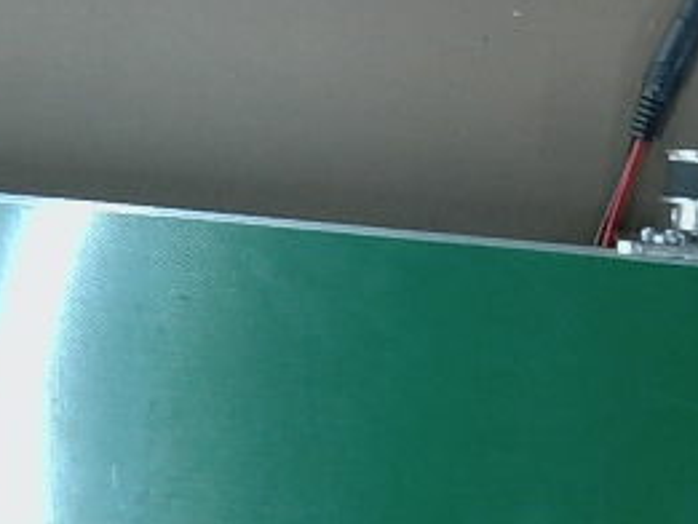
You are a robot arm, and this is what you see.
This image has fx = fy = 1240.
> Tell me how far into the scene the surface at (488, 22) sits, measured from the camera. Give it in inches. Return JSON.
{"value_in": 14.7}
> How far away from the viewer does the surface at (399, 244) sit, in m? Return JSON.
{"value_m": 0.313}
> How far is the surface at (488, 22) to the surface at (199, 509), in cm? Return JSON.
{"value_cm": 16.5}
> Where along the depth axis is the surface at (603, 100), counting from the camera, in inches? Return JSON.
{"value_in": 14.5}
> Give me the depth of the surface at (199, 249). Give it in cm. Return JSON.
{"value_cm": 32.2}
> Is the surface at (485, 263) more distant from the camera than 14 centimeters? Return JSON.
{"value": true}
